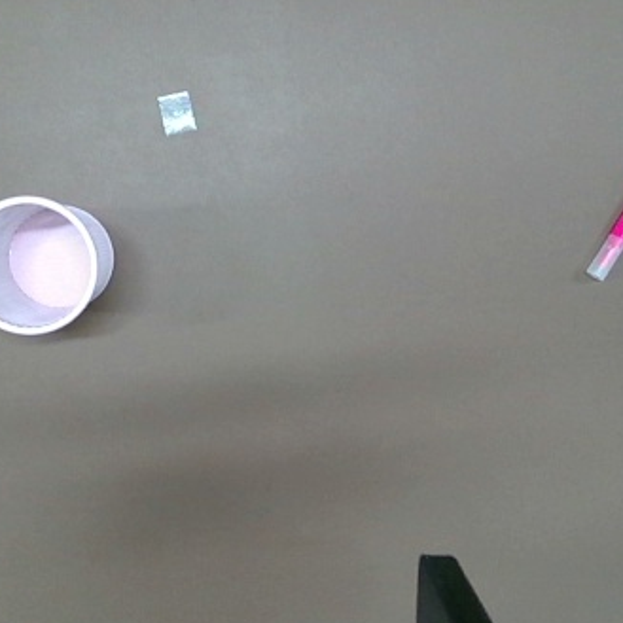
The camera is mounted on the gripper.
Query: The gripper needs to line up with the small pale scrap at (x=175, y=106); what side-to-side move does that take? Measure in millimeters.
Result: I'd say 47 mm left.
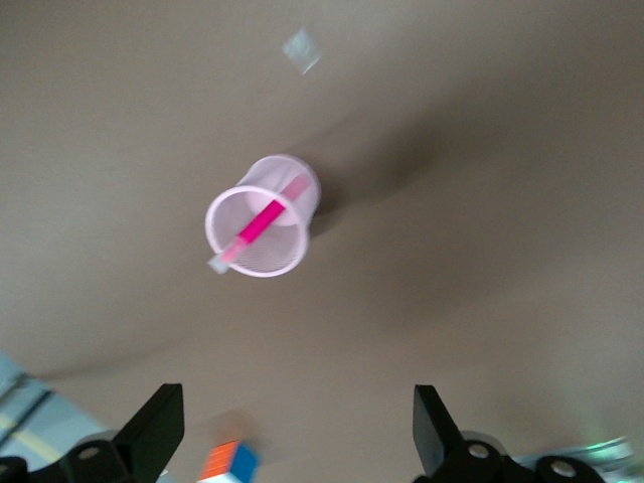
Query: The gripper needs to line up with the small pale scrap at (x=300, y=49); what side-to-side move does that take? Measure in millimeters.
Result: I'd say 12 mm left.
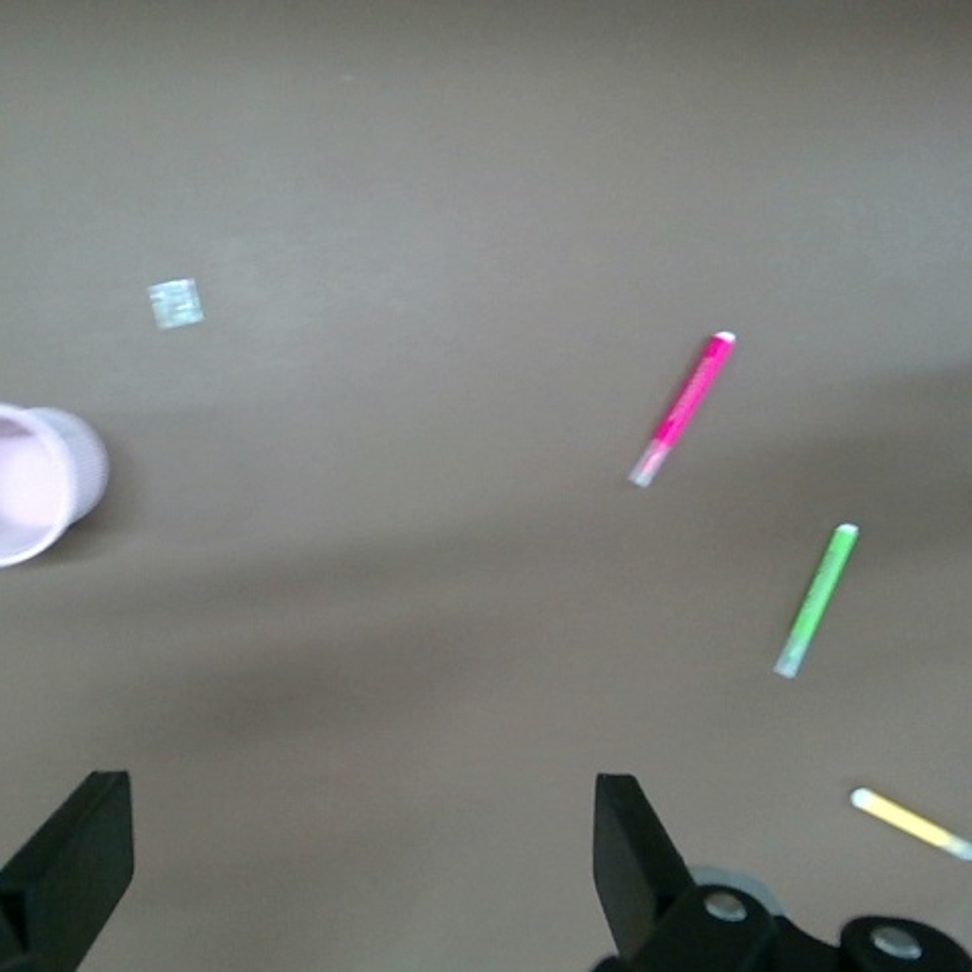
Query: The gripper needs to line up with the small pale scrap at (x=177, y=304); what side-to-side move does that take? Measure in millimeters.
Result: I'd say 147 mm left.
